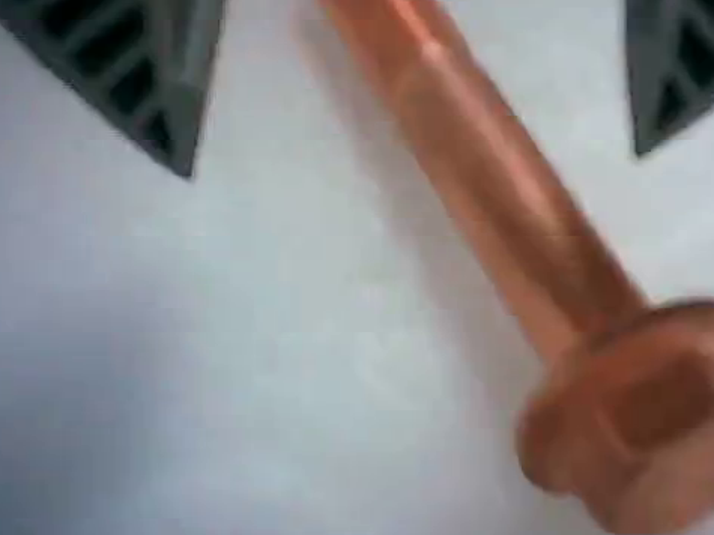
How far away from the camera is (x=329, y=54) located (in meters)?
0.137

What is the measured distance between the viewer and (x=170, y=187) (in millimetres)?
153

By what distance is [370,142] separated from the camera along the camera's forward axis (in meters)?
0.142

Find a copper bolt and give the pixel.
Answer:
[517,238]

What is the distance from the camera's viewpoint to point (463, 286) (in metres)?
0.150

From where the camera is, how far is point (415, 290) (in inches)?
6.02
